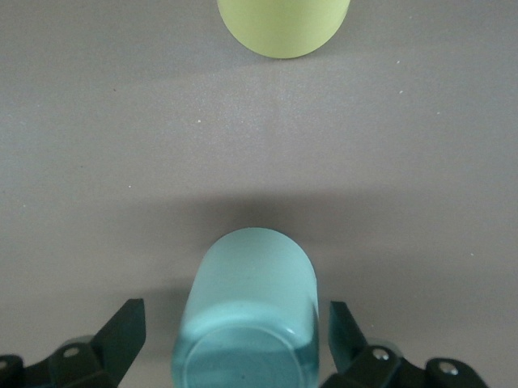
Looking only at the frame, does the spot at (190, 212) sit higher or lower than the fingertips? higher
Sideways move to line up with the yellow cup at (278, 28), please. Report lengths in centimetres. 1.9 cm right
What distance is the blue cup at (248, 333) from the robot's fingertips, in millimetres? 53 mm
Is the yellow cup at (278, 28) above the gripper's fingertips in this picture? yes
